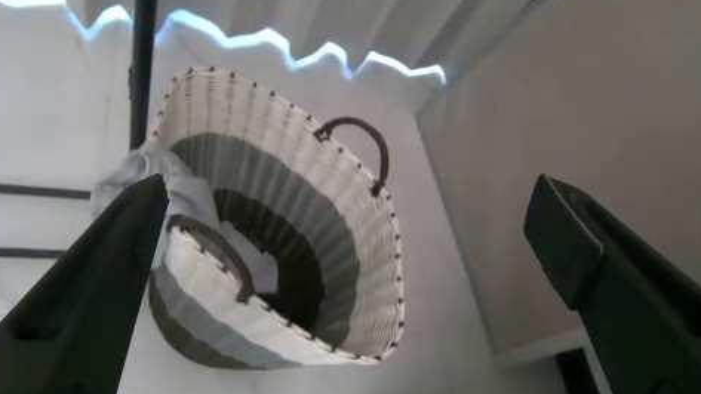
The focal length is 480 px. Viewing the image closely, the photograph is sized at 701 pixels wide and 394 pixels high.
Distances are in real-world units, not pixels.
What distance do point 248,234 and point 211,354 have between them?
0.296 metres

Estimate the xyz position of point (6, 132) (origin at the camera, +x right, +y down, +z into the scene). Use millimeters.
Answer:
(-775, -146, 1016)

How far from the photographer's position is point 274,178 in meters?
0.937

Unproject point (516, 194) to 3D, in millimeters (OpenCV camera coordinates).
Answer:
(418, -5, 1258)

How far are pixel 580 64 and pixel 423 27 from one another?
1.734 ft

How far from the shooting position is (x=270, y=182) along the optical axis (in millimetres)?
955

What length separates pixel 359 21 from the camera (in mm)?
1424

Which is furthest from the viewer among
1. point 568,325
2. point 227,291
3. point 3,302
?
point 568,325

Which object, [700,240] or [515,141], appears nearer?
[700,240]

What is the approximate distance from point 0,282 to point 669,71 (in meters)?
1.363

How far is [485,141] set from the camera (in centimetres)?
136.6

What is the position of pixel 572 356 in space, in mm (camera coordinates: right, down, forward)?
(585, 422, 1309)

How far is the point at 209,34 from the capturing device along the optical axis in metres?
1.381

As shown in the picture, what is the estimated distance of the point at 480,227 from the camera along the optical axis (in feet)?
4.429

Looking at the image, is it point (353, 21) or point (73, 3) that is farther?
point (353, 21)

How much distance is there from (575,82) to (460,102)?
1.222 ft

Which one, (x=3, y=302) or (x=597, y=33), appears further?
(x=597, y=33)

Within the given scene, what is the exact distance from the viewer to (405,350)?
3.857 ft

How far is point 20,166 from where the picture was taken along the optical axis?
99.5cm

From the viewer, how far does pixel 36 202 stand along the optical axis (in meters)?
0.968

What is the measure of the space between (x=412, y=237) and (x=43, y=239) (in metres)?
0.903

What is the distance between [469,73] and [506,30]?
0.152m

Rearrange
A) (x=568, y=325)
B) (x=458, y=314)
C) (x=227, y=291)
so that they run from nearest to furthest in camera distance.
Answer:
(x=227, y=291)
(x=568, y=325)
(x=458, y=314)
